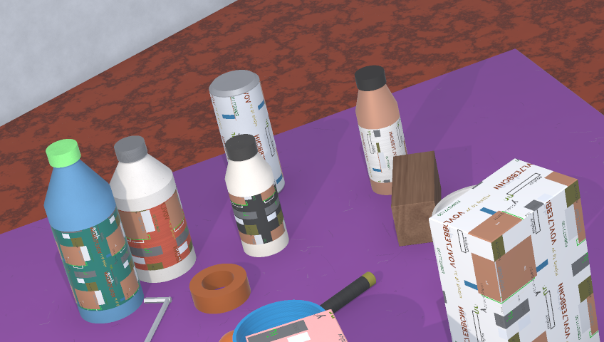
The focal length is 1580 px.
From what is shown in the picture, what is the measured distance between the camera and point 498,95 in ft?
5.75

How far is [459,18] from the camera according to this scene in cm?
392.3

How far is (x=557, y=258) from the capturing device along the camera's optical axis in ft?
4.16

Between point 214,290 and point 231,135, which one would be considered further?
point 231,135

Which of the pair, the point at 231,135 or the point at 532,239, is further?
the point at 231,135

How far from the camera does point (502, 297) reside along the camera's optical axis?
1.23m

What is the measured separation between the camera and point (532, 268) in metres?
1.25

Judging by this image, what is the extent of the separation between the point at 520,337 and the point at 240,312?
32.7cm

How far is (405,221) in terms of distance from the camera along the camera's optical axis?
1.52 metres

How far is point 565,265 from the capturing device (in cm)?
127.8

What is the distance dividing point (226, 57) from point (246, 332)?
8.951 feet

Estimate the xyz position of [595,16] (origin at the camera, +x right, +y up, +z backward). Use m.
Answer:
(0.703, 0.371, -3.780)

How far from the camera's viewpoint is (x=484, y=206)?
4.103 ft

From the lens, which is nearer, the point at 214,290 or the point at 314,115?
the point at 214,290

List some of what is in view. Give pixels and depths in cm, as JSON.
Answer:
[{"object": "bottle", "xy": [90, 238], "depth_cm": 147.6}, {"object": "marker", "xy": [350, 292], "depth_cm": 146.3}]

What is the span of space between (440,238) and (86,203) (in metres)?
0.37

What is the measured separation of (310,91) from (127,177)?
2.24m

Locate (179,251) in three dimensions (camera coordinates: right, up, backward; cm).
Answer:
(-12.1, -8.0, -155.9)
